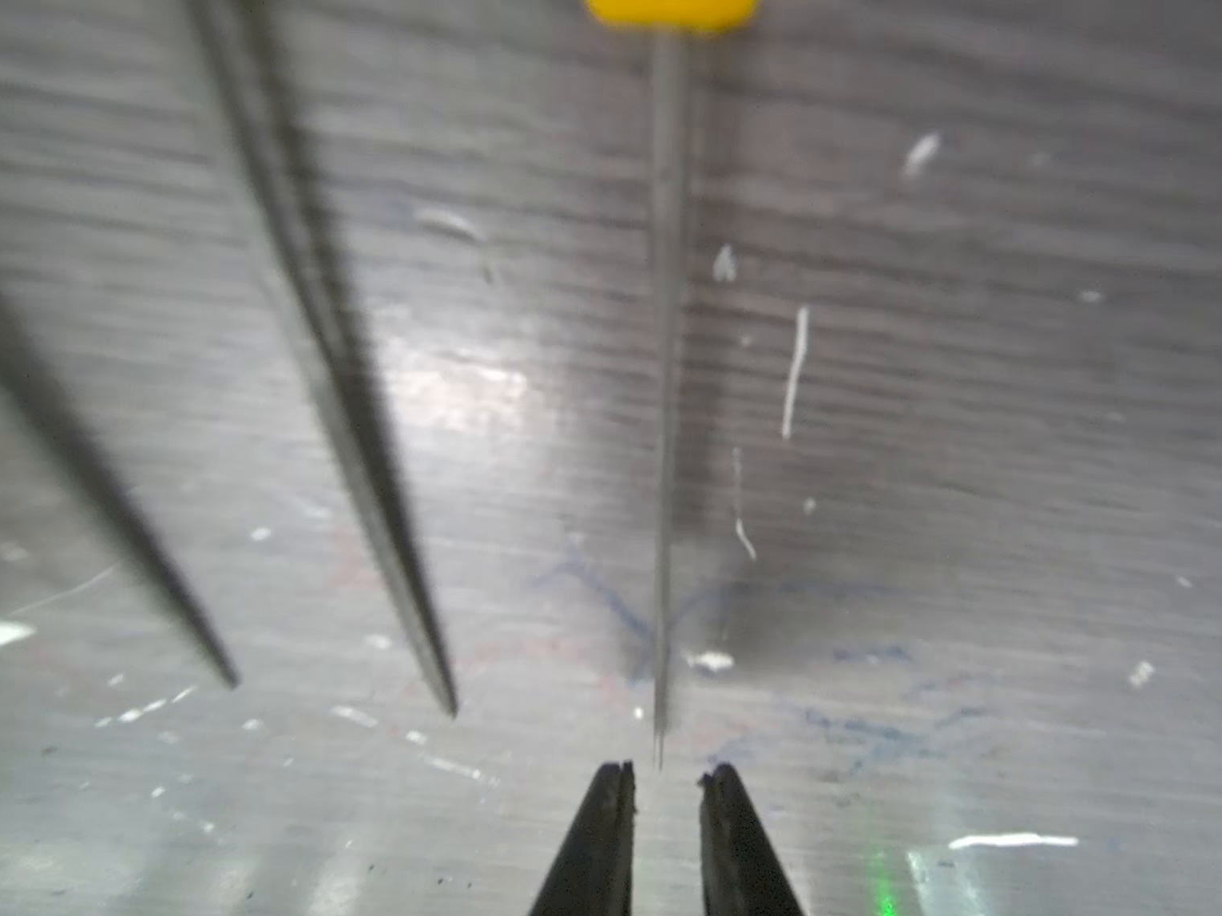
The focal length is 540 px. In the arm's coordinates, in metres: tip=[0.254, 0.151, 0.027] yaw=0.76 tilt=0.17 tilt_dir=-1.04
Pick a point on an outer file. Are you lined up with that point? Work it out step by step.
Outer file: at (667, 331)
Going straight down, the gripper lands at: (683, 697)
Gap right in the picture ≈ -0.003 m
Gap up in the picture ≈ 0.073 m
Picture right, in the arm's axes = (cos(yaw), sin(yaw)) = (cos(0.76), sin(0.76)) = (0.725, 0.689)
Picture up, in the arm's axes = (-sin(yaw), cos(yaw)) = (-0.689, 0.725)
Move = gap right · picture right + gap up · picture up = -0.003 · (0.725, 0.689) + 0.073 · (-0.689, 0.725) = (-0.052, 0.051) m
New position = tip + move = (0.254, 0.151) + (-0.052, 0.051) = (0.202, 0.202) m
Length of the move = √((-0.052)² + 0.051²) = 0.073 m
Lined up (within 0.02 m)? 0.073 ≥ 0.02, so no
